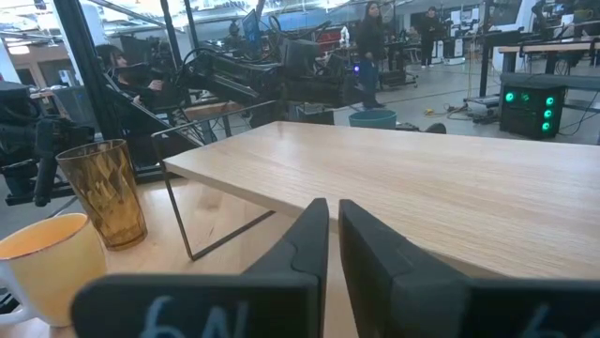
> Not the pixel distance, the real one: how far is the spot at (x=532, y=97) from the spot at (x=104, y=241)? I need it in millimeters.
Somewhere around 3175 millimeters.
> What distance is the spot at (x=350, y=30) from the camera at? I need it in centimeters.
359.5 centimeters from the camera.
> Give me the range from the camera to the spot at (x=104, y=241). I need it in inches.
Roughly 17.3 inches.
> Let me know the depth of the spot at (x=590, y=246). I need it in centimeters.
Approximately 14.3 centimeters.
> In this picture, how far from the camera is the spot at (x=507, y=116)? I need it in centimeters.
That's 278.7 centimeters.
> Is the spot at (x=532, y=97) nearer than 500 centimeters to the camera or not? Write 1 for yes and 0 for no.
1
